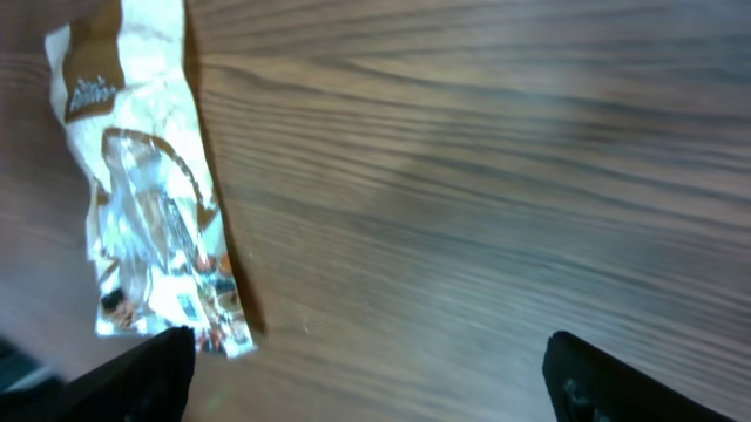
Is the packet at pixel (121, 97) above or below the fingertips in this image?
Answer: above
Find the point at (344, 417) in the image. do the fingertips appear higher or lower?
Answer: higher
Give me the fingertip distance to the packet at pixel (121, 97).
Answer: 0.202 m
